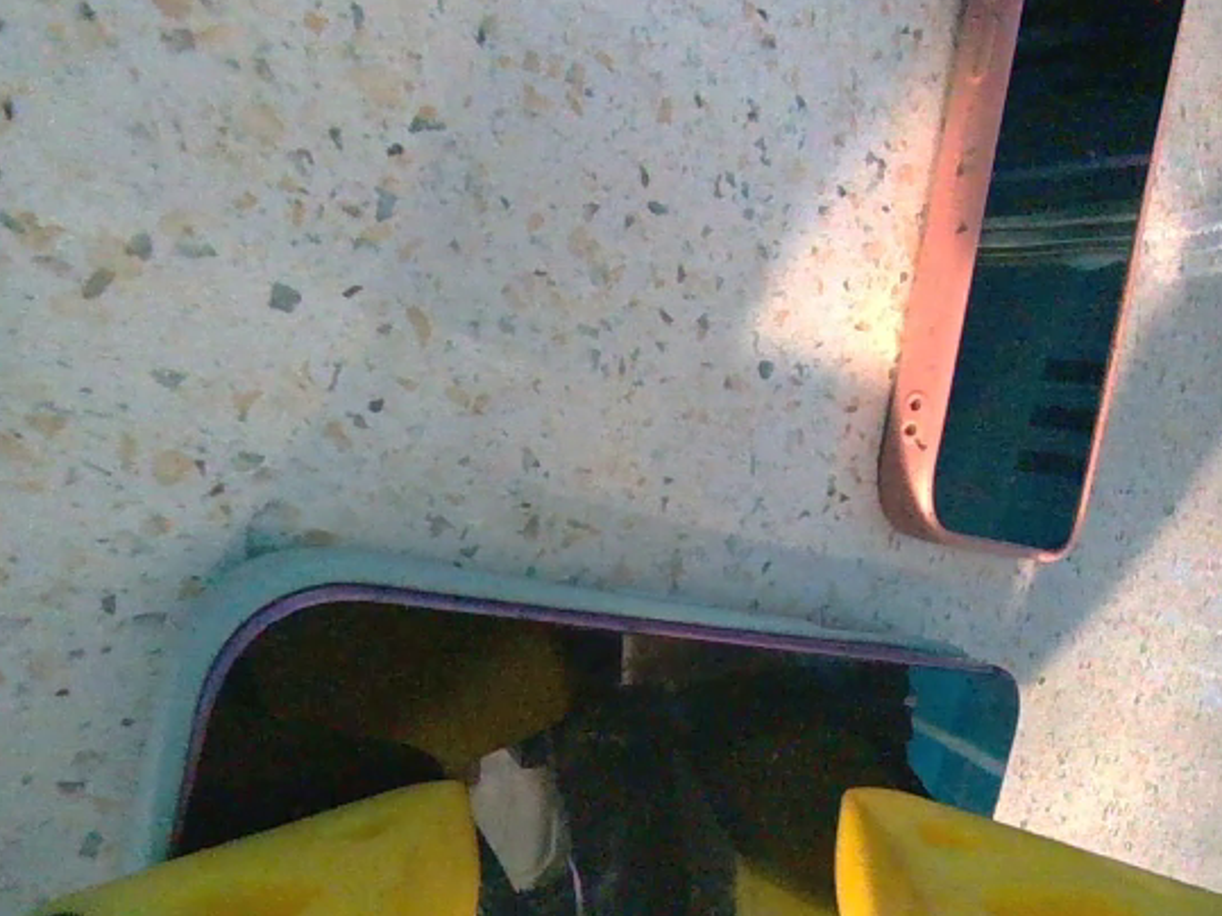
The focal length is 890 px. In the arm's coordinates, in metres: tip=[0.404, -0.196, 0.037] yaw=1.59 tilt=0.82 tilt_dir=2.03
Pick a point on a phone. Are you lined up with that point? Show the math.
Phone: pixel (1062, 57)
Where the gripper would land if lowered straight down: (557, 786)
Gap right in the picture ≈ 0.120 m
Gap up in the picture ≈ 0.108 m
Picture right, in the arm's axes = (cos(yaw), sin(yaw)) = (cos(1.59), sin(1.59)) = (-0.019, 1.000)
Picture up, in the arm's axes = (-sin(yaw), cos(yaw)) = (-1.000, -0.019)
Move = gap right × picture right + gap up × picture up = 0.120 × (-0.019, 1.000) + 0.108 × (-1.000, -0.019) = (-0.110, 0.118) m
Target = tip + move = (0.404, -0.196) + (-0.110, 0.118) = (0.294, -0.078) m
Distance to move = √((-0.110)² + 0.118²) = 0.161 m
Lined up (within 0.02 m)? 0.161 ≥ 0.02, so no
